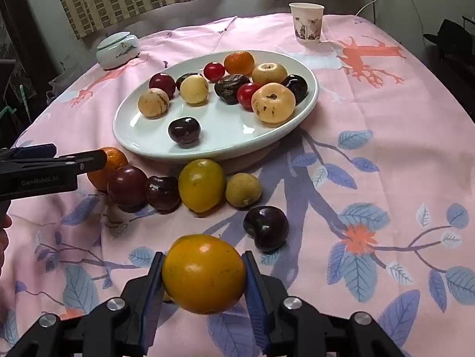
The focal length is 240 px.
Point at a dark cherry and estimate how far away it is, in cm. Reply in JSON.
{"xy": [265, 223], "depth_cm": 15.4}
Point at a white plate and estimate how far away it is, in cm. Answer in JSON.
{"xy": [233, 132], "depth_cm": 24.6}
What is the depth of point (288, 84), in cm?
23.2
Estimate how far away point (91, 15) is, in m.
0.921
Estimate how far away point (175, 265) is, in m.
0.098
